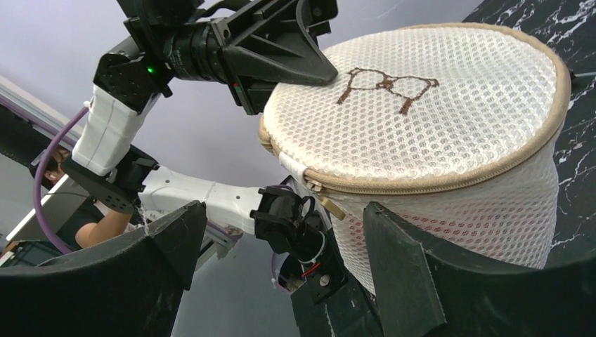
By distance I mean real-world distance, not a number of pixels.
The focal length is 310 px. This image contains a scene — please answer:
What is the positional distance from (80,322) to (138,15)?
11.32 inches

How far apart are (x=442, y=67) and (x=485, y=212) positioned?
8.6 cm

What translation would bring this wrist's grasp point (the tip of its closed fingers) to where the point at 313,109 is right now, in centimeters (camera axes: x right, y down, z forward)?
(1.7, -5.4, 2.8)

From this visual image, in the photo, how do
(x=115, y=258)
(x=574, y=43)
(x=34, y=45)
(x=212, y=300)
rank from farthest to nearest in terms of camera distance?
(x=212, y=300) → (x=34, y=45) → (x=574, y=43) → (x=115, y=258)

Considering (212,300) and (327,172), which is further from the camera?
(212,300)

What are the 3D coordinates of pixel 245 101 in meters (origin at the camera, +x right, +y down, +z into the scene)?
(-0.042, -0.056, 0.243)

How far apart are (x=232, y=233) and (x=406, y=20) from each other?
687mm

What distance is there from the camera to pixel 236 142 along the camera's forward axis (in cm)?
74.7

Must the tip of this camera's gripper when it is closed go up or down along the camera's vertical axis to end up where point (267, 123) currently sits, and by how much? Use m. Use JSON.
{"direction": "up", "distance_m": 0.046}

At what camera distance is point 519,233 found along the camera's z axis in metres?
0.148

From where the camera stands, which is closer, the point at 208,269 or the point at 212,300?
the point at 212,300

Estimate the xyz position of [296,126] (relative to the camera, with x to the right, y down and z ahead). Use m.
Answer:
(-0.001, -0.025, 0.169)

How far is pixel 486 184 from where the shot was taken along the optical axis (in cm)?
12.8

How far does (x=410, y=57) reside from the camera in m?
0.189

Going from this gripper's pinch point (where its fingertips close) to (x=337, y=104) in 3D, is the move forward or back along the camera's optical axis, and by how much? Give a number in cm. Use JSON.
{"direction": "forward", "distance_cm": 2.5}

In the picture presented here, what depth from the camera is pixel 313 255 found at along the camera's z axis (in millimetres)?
520

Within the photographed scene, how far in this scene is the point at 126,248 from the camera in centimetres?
8.5

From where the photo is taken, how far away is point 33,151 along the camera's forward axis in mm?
599

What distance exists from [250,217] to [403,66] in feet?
1.126

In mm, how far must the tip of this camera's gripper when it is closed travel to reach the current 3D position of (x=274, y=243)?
353

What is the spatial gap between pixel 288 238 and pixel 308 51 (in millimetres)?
323

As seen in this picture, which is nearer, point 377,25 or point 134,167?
point 134,167

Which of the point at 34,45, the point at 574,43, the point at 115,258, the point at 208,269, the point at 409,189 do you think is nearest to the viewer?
the point at 115,258

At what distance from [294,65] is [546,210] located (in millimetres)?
165

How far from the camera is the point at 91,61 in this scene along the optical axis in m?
0.600

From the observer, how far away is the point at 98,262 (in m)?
0.073

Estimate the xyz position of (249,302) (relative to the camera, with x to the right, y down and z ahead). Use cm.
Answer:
(-9.8, 26.3, 61.0)
